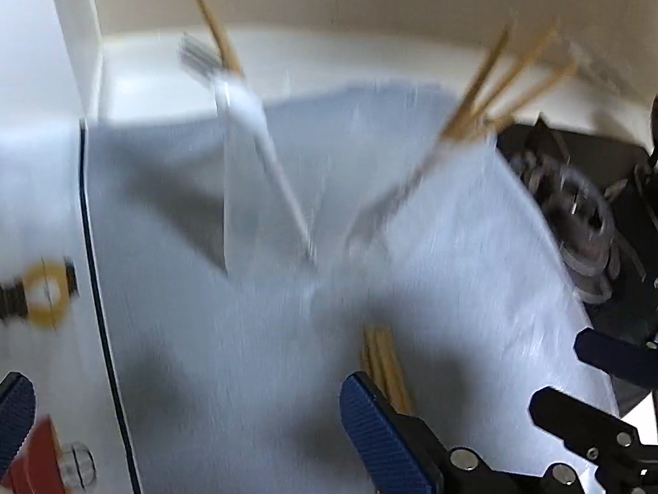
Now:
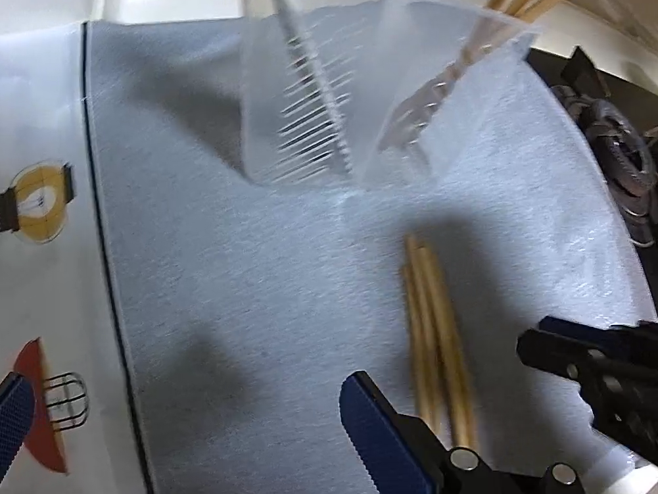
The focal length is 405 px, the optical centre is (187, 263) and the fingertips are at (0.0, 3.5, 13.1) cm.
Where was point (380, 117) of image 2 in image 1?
[348, 213]
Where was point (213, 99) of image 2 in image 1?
[197, 198]
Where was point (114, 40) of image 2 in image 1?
[108, 142]
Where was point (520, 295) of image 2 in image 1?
[469, 365]
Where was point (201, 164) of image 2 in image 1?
[186, 259]
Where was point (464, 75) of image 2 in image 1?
[427, 173]
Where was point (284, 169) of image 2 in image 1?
[259, 265]
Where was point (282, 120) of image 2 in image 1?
[257, 222]
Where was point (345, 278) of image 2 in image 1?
[311, 361]
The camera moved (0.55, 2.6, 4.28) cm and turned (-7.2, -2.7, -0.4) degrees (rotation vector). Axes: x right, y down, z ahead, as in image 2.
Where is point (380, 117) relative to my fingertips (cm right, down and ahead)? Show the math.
In image 1: (348, 213)
Lens distortion: too large to triangulate
Estimated depth ≈ 18.6 cm
Right of the camera ≈ 10.1 cm
Down from the camera ≈ -7.7 cm
From the fingertips = (right, down, depth) − fingertips = (10.1, -7.7, 18.6) − (0.0, 3.5, 13.1) = (10.1, -11.2, 5.5) cm
Would closing now pinch that exact spot? no
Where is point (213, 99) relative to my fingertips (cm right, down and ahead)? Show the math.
In image 1: (197, 198)
Lens distortion: too large to triangulate
Estimated depth ≈ 29.0 cm
Right of the camera ≈ 1.9 cm
Down from the camera ≈ -12.4 cm
From the fingertips = (right, down, depth) − fingertips = (1.9, -12.4, 29.0) − (0.0, 3.5, 13.1) = (1.9, -15.9, 15.9) cm
Would closing now pinch that exact spot? no
